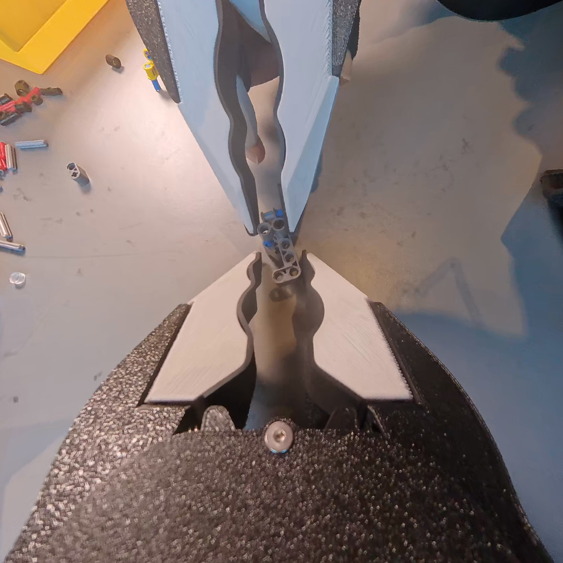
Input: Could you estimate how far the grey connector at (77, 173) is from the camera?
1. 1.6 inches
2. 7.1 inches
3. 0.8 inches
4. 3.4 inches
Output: 2.
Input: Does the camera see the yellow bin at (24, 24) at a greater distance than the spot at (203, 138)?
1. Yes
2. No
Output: 1.
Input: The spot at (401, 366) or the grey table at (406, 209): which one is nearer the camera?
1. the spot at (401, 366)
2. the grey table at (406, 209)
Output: 1.
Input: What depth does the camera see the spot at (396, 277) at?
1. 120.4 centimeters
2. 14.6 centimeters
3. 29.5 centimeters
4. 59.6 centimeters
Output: 2.
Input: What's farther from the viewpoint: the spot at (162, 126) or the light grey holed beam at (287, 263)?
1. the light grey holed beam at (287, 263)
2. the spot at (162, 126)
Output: 2.
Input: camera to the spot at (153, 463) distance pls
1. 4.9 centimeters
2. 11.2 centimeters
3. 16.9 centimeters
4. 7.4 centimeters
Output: 1.
